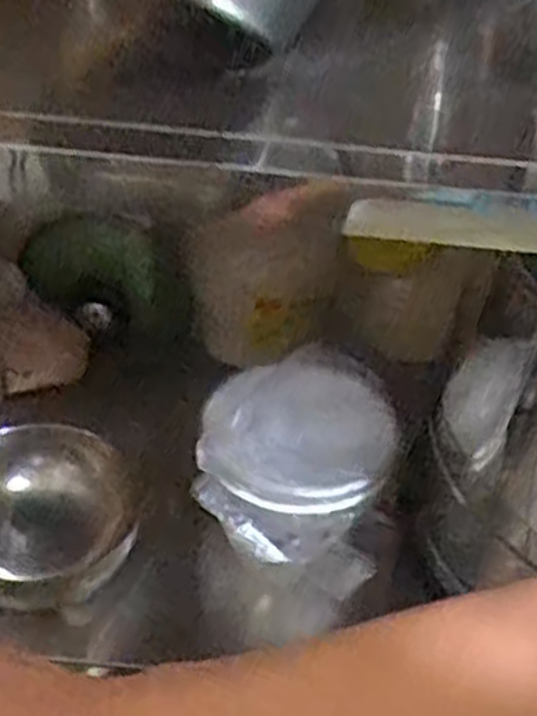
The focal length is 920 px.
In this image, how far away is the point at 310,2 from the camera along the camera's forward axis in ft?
1.426

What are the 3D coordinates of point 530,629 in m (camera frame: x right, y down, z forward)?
(0.103, 0.107, 0.351)

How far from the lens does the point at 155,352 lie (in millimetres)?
897

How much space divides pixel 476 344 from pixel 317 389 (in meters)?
0.136

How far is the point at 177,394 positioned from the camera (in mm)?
901

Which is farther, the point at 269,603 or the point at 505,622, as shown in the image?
the point at 269,603

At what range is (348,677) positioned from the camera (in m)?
0.356

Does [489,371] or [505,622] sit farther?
[489,371]

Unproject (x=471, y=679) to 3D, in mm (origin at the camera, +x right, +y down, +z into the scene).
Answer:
(78, 124, 344)

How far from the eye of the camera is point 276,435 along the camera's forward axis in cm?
66.3

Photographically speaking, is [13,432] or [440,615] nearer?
[440,615]

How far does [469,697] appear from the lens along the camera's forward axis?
343 mm

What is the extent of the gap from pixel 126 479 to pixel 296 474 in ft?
0.475

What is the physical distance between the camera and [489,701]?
1.119 feet

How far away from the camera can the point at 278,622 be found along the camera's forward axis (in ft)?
2.328

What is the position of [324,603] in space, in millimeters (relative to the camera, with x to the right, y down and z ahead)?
(43, 188, 691)

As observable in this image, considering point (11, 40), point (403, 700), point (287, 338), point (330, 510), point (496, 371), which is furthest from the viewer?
point (287, 338)

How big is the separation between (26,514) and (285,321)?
0.940ft

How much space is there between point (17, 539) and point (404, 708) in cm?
42.1

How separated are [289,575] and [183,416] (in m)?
0.255

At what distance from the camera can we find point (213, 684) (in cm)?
36.8

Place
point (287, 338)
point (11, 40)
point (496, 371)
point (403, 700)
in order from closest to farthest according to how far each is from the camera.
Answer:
point (403, 700), point (11, 40), point (496, 371), point (287, 338)

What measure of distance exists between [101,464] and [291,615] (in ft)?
0.617
